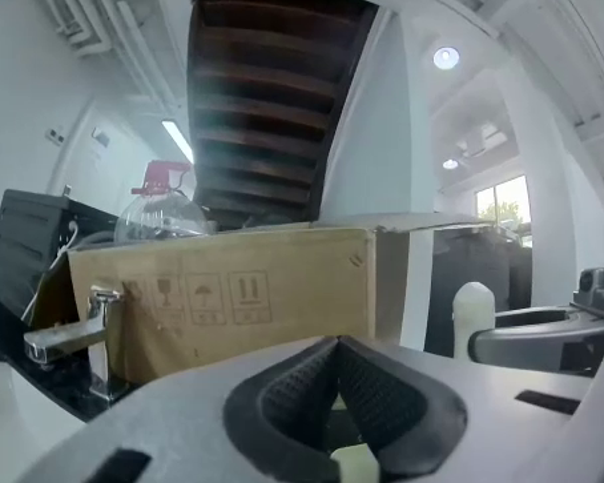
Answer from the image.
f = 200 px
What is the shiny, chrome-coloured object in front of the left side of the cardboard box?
It is a faucet.

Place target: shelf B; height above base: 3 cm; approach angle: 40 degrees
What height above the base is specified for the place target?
3 cm

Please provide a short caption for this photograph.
Cardboard box and faucet beneath a dark staircase

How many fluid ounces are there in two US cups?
16 fluid ounces

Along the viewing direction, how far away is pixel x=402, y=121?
0.66 metres

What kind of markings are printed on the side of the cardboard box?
Packaging and handling symbols

